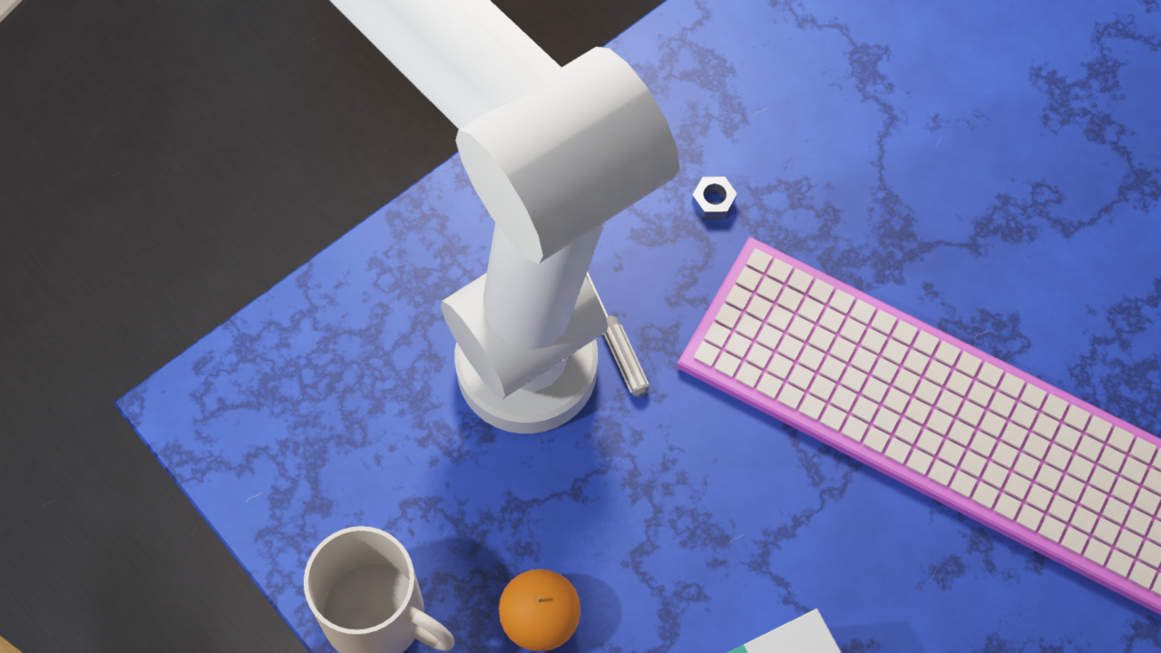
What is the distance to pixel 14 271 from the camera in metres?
2.359

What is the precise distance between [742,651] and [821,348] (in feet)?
0.908

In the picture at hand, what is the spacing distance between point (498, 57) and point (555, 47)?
4.863ft

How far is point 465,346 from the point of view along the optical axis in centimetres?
138.5

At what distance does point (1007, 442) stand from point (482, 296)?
1.445 feet

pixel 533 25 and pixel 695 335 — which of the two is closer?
pixel 695 335

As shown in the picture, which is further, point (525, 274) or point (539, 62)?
point (525, 274)

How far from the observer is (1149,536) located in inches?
55.58

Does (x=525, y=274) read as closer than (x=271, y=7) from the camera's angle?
Yes

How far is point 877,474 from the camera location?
1.447 meters

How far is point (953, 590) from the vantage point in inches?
55.57

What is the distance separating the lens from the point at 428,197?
1.538 meters

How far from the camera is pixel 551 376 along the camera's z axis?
142.0 centimetres

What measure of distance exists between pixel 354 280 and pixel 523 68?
52.0cm

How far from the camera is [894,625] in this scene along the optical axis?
140.1cm

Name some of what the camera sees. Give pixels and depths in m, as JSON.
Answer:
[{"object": "keyboard", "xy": [938, 417], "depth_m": 1.448}, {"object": "nut", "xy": [718, 188], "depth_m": 1.532}]

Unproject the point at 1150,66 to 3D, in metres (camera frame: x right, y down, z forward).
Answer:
(0.502, -0.229, 1.592)

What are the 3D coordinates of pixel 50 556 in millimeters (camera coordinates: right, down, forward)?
(-649, 282, 2214)
